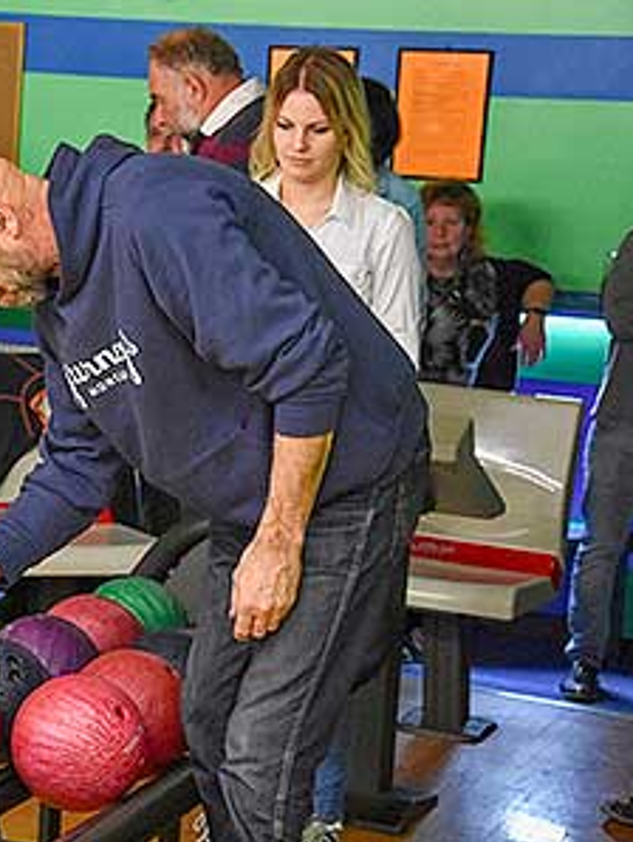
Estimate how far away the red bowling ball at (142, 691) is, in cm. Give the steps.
Opposite edges: (112, 650), (179, 757)
True size ≈ 17.3 cm
Apparent size = sqrt((179 - 112)^2 + (757 - 650)^2) = 126 px
Focal length ≈ 2180 px
Distance = focal length * true size / apparent size = 2180 * 17.3 / 126 = 299.3 cm
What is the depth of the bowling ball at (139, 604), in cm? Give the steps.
Opposite edges: (115, 578), (179, 628)
True size ≈ 13.0 cm
Apparent size = sqrt((179 - 115)^2 + (628 - 578)^2) = 81 px
Distance = focal length * true size / apparent size = 2180 * 13.0 / 81 = 349.9 cm
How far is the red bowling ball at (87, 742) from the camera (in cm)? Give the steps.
Opposite edges: (78, 672), (78, 812)
True size ≈ 18.5 cm
Apparent size = 812 - 672 = 140 px
Distance = focal length * true size / apparent size = 2180 * 18.5 / 140 = 288.1 cm
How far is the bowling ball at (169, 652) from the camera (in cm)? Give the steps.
Opposite edges: (132, 647), (191, 647)
True size ≈ 8.8 cm
Apparent size = 191 - 132 = 59 px
Distance = focal length * true size / apparent size = 2180 * 8.8 / 59 = 325.2 cm
